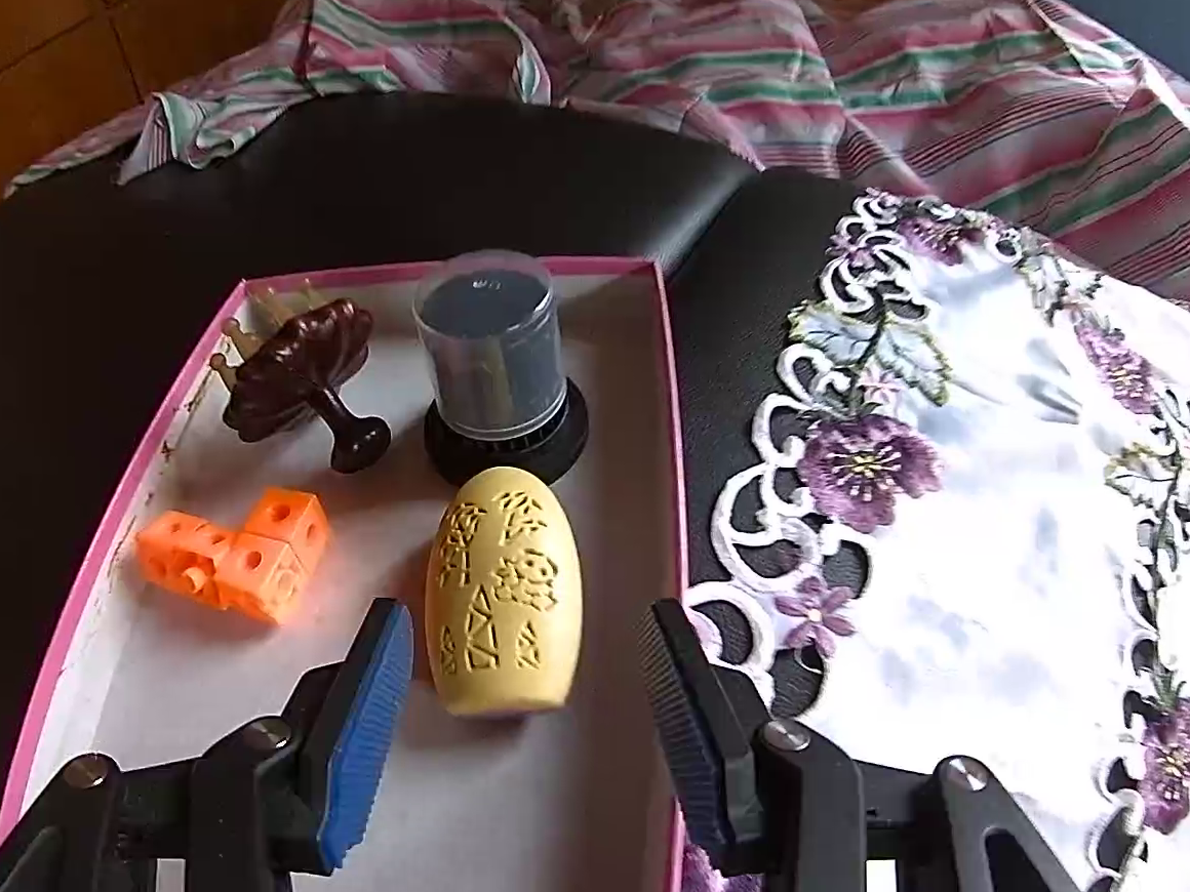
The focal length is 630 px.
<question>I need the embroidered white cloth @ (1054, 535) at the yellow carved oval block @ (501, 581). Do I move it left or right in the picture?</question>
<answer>left</answer>
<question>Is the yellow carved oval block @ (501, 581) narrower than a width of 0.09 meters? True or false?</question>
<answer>true</answer>
